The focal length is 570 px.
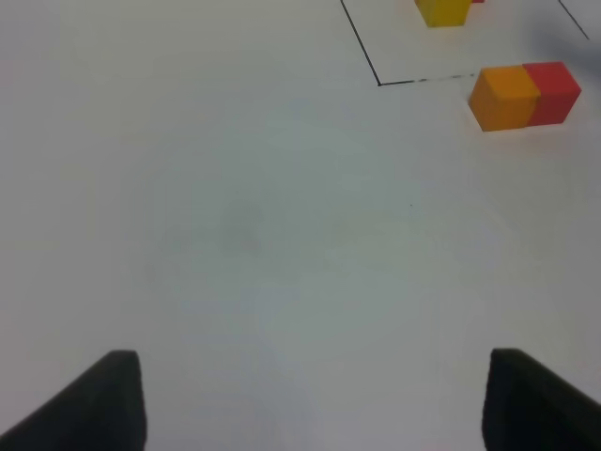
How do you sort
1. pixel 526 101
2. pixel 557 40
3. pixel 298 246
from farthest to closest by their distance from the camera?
pixel 557 40
pixel 526 101
pixel 298 246

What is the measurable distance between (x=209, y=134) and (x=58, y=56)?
6.97 inches

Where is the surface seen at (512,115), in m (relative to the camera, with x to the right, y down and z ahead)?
(0.182, -0.092, 0.494)

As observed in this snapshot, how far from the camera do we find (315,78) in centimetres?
54.0

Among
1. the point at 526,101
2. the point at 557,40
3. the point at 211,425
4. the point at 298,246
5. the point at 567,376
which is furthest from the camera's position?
the point at 557,40

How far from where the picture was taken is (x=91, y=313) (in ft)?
1.270

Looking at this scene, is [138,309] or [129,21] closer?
[138,309]

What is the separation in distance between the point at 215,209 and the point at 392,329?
162 mm

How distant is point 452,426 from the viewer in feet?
1.157

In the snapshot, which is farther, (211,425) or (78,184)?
(78,184)

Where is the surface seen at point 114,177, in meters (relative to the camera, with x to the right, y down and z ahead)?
(-0.148, -0.036, 0.458)

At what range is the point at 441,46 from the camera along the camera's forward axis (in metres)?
0.577

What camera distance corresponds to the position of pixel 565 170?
0.483 meters

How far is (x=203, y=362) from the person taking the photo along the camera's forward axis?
37.0cm

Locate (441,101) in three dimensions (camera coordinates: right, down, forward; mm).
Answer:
(131, -111, 527)

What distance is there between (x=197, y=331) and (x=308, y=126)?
0.694ft

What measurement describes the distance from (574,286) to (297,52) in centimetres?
32.6

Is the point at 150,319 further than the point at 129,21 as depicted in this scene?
No

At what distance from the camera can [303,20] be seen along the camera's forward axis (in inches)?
23.29

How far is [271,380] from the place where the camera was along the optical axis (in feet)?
1.197

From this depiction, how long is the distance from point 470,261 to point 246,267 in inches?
6.53

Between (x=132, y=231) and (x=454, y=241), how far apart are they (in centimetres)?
24.2

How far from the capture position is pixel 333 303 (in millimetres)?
400
